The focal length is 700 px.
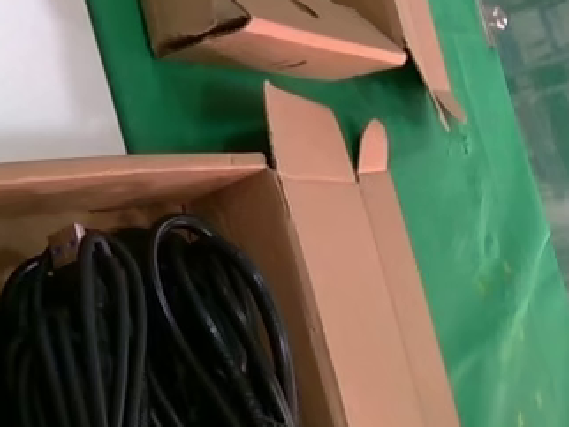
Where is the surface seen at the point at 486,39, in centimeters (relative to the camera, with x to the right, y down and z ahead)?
(21.4, -18.6, 76.9)

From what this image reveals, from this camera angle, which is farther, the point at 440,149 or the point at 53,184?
the point at 440,149

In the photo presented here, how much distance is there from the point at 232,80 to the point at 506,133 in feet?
1.47

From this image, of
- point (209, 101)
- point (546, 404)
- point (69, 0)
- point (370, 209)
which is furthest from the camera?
point (546, 404)

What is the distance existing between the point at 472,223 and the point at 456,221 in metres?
0.03

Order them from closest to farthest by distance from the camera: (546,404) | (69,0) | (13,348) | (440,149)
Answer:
(13,348) < (69,0) < (440,149) < (546,404)

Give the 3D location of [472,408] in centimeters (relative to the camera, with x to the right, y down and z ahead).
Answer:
(13.2, 13.9, 51.3)

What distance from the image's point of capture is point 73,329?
19.4 centimetres

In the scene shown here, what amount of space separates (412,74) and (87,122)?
0.35 metres

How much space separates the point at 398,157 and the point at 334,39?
17.5 cm

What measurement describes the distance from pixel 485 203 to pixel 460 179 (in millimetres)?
48

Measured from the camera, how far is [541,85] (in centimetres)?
393.0

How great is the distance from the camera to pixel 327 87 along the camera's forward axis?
455 mm

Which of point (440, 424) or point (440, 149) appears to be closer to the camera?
point (440, 424)

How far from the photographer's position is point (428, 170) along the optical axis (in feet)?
1.84

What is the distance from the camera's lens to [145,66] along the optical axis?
0.32 metres

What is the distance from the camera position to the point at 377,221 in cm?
46.3

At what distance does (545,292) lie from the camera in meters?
0.71

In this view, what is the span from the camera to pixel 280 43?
32.7 cm

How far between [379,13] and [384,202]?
124 mm

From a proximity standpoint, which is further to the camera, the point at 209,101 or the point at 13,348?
the point at 209,101

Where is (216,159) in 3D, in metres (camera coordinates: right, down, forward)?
(-0.026, -0.021, 0.264)

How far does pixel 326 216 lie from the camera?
367mm
